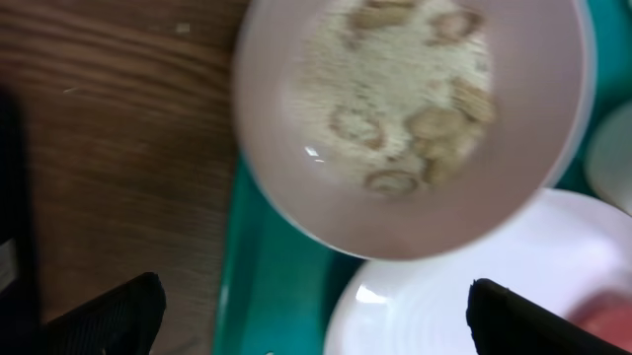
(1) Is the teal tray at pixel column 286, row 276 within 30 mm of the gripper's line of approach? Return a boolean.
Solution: False
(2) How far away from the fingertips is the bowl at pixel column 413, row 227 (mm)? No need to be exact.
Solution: The bowl at pixel column 413, row 227 sits 62 mm from the gripper's fingertips.
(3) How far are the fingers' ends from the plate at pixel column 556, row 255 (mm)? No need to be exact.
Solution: The distance from the fingertips to the plate at pixel column 556, row 255 is 155 mm.
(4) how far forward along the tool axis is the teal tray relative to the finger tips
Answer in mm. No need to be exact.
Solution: To be level with the teal tray, the gripper must still advance 64 mm.
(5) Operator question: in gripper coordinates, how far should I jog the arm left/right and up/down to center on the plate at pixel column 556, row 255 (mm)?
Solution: The alignment correction needed for the plate at pixel column 556, row 255 in the gripper frame is 133 mm to the right and 43 mm down.
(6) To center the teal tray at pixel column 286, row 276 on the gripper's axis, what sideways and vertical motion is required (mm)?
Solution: The alignment correction needed for the teal tray at pixel column 286, row 276 in the gripper's frame is 16 mm to the left and 55 mm down.
